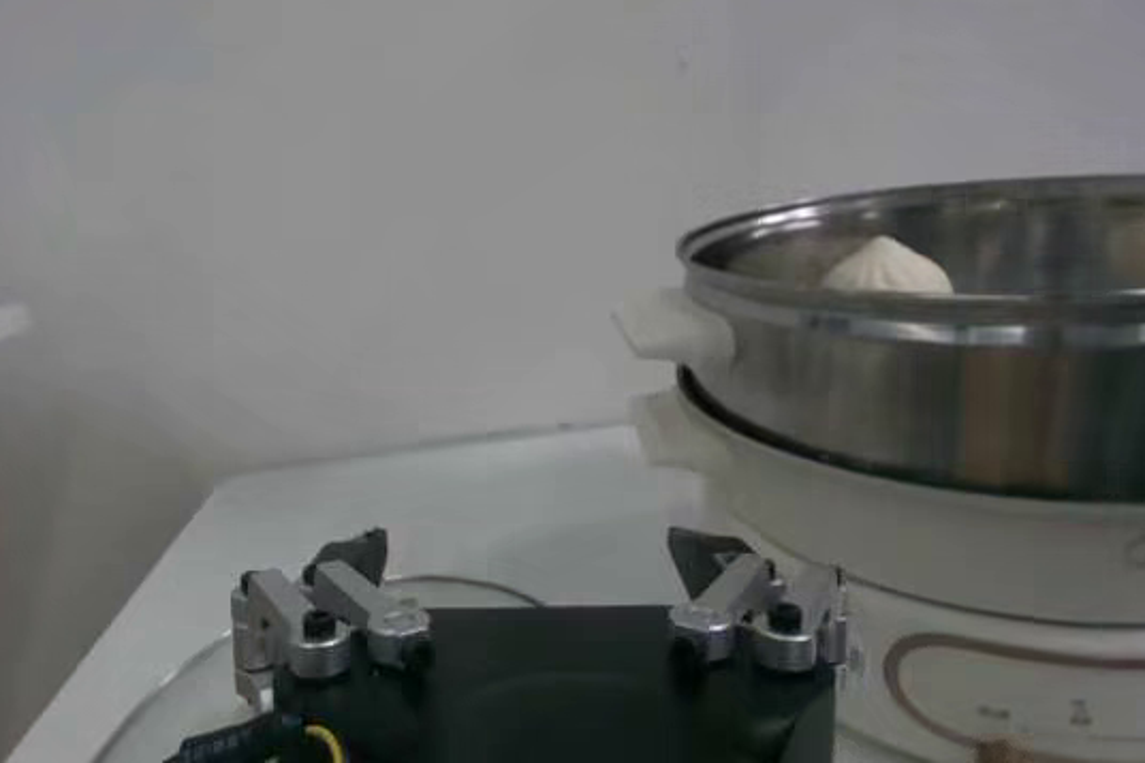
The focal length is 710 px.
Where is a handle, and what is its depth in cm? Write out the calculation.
Location: (673, 330)
Opposite edges: (618, 327), (731, 327)
Size in pixels = 731 - 618 = 113 px
Physical size ≈ 5.5 cm
Distance = focal length · physical size / size in pixels = 710 · 5.5 / 113 = 34.6 cm
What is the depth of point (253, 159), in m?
0.62
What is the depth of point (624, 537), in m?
0.51
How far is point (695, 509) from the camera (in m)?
0.53
